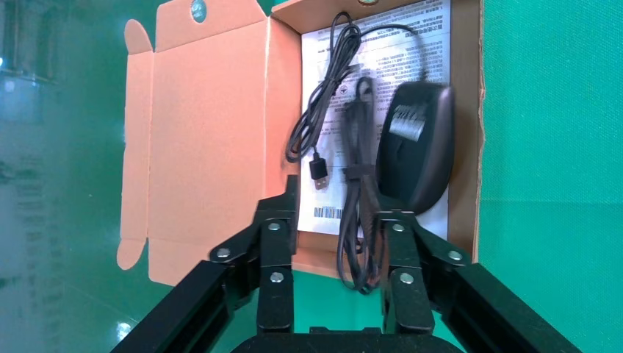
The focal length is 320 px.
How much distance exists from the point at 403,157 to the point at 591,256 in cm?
13.3

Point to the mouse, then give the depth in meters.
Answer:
(415, 147), 0.213 meters

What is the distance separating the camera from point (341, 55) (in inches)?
10.67

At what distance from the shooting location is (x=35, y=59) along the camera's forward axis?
664 millimetres

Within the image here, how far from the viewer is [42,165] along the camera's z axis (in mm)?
650

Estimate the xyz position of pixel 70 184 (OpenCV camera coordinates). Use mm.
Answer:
(-446, 7, 584)

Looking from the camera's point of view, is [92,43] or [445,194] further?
[92,43]

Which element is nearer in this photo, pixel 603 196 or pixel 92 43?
pixel 603 196

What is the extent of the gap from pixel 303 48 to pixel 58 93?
1.860ft

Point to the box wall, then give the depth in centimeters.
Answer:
[469, 169], 22.0 centimeters

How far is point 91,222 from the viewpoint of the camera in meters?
0.542

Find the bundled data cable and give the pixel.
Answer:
(360, 169)

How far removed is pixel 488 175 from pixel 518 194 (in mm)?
23

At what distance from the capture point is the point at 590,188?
0.659ft

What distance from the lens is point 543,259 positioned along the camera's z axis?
8.45 inches

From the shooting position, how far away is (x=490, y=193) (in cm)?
23.1

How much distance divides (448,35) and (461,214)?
0.135m

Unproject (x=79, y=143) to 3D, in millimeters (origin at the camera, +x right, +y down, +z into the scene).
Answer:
(-415, -65, 565)

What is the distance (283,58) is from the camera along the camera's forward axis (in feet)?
0.949

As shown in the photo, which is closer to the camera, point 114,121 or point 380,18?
point 380,18
